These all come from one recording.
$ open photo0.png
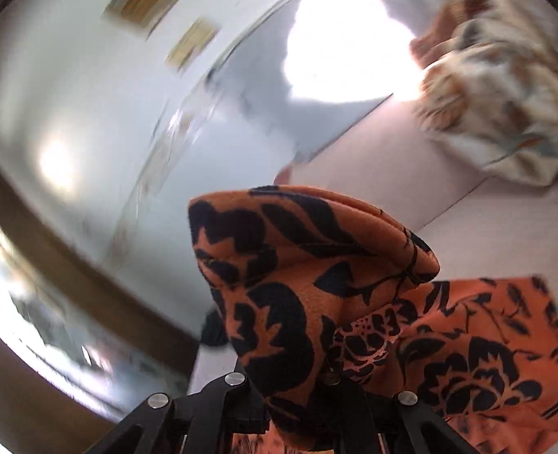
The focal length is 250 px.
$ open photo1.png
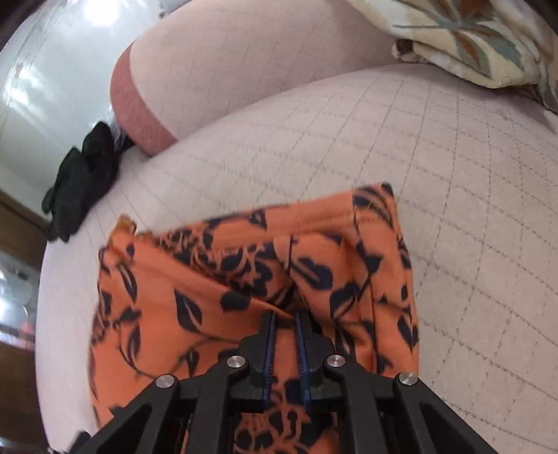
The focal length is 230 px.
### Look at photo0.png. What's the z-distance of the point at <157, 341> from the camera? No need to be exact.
Maybe 966 mm.

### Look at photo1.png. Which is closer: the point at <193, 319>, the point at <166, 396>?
Closer: the point at <166, 396>

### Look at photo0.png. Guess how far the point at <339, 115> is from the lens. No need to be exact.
521 mm, roughly.

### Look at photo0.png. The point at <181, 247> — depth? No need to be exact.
It's about 943 mm away.

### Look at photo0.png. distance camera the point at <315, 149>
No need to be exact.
Maybe 570 mm.

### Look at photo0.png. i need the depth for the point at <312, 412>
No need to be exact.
Around 57 mm.

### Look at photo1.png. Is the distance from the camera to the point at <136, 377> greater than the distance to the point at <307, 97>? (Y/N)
N

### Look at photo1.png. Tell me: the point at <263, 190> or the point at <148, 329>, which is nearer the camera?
That's the point at <148, 329>.

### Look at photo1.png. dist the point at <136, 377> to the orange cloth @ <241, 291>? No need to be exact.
approx 95 mm

